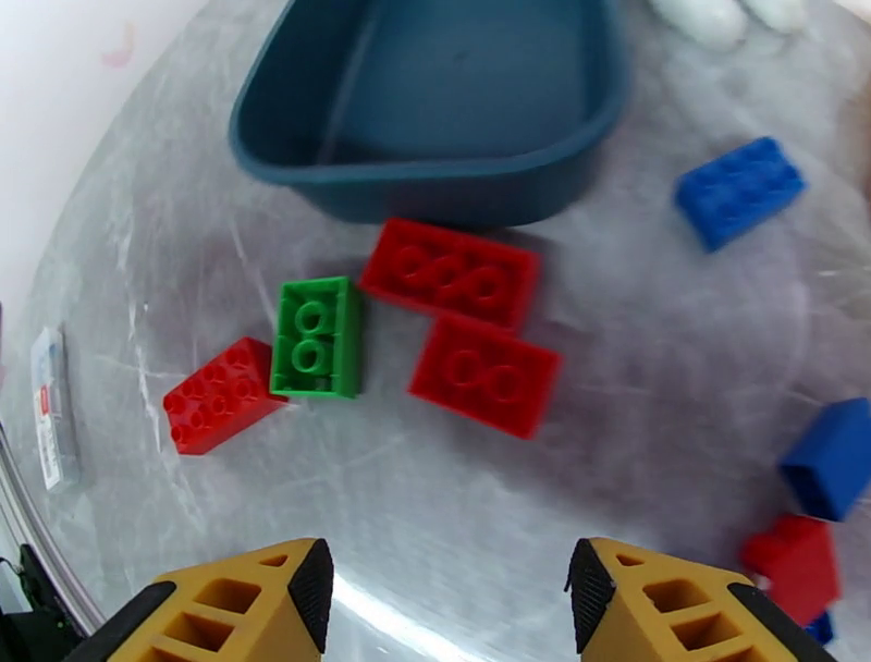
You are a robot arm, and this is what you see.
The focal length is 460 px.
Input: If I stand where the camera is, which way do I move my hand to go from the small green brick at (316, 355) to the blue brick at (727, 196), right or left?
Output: right
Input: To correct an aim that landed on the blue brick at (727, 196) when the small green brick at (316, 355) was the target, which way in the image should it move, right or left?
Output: left
